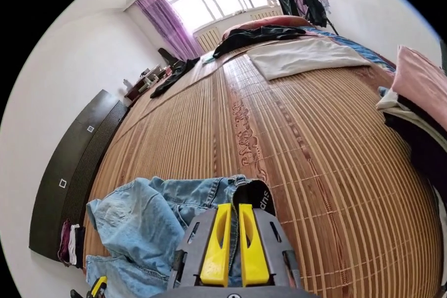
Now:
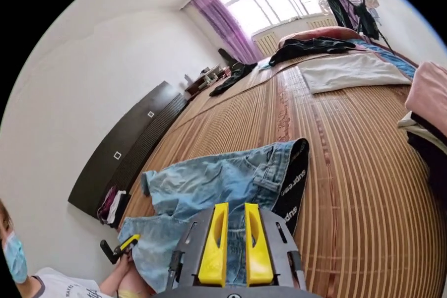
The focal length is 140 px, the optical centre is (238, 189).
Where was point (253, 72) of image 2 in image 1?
[196, 66]
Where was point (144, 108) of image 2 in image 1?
[83, 123]
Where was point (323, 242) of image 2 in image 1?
[327, 256]
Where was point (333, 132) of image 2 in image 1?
[303, 119]
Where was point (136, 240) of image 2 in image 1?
[104, 284]
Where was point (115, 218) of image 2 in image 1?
[77, 258]
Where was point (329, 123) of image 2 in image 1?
[295, 109]
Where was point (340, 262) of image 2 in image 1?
[350, 272]
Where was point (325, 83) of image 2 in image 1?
[281, 68]
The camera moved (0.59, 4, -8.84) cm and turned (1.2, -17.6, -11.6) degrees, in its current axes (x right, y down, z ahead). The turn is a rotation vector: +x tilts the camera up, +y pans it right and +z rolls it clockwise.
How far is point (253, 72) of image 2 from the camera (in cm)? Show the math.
Same point in image 1: (196, 66)
Lens distortion: too large to triangulate
Depth by eye ~ 116.5 cm
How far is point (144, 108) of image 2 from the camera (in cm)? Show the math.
Same point in image 1: (83, 123)
Lens distortion: too large to triangulate
Depth by eye ~ 175.2 cm
